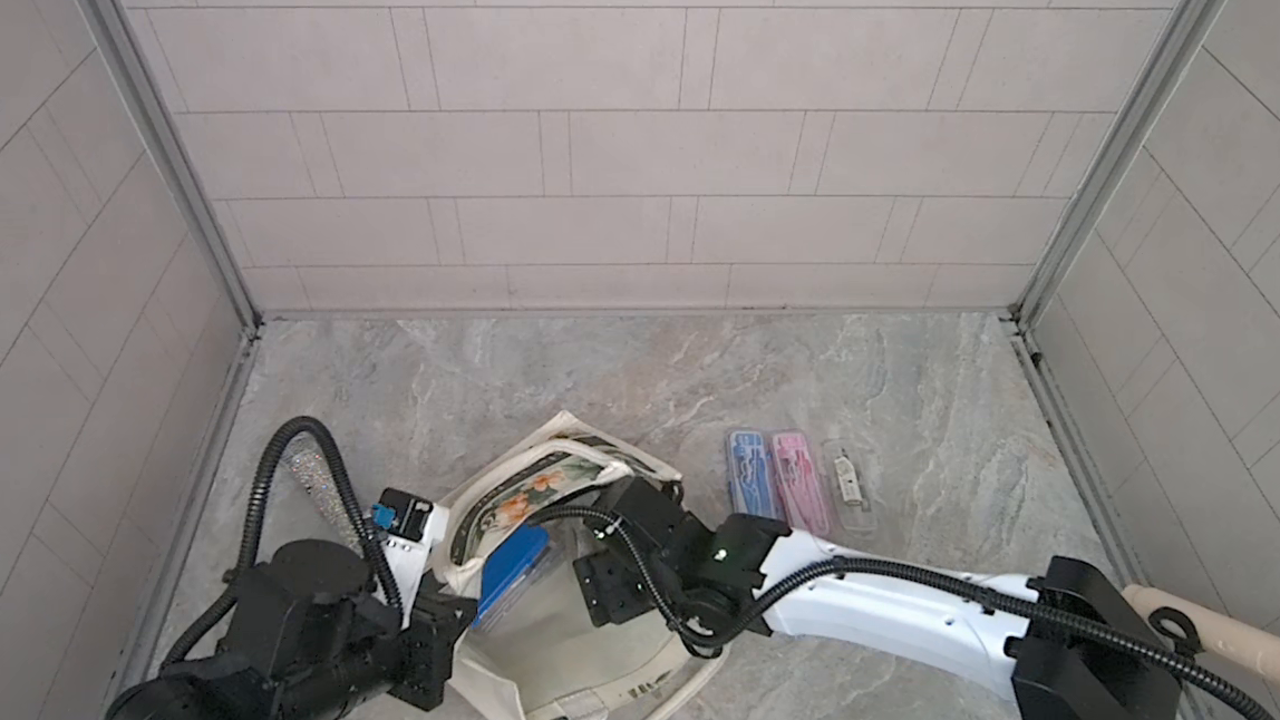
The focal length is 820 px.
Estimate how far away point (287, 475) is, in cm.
101.0
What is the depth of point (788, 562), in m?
0.570
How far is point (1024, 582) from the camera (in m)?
0.489
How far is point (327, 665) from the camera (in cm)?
49.3
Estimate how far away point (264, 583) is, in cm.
46.1
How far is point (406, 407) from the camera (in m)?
1.100
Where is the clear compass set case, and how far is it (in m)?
(850, 484), 1.009 m
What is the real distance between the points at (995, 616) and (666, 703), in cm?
44.4
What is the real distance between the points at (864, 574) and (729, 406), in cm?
57.8
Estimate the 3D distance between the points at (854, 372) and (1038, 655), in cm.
72.0
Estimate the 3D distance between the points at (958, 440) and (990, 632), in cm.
64.0
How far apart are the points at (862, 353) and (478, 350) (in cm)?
54.4
